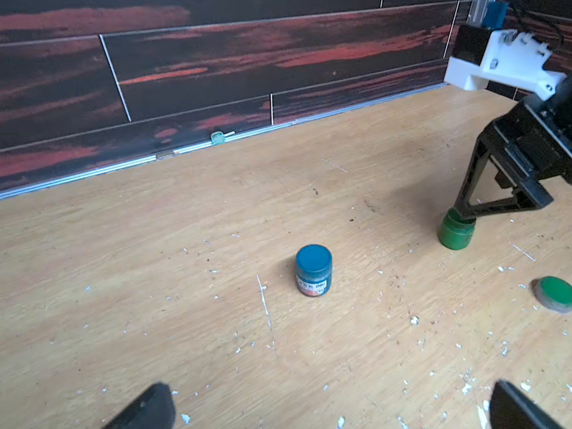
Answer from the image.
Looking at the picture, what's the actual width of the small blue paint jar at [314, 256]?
1.3 in

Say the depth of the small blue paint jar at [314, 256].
11.6 in

